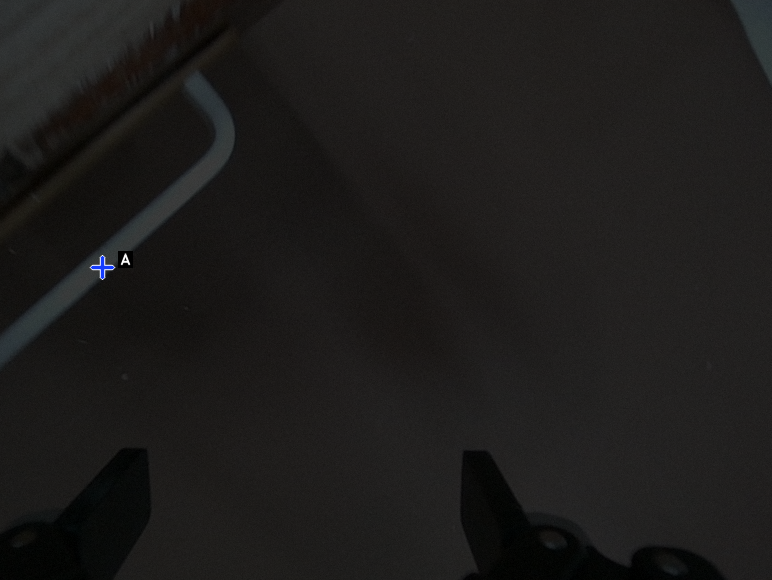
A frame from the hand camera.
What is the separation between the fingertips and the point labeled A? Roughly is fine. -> 21 centimetres, roughly.
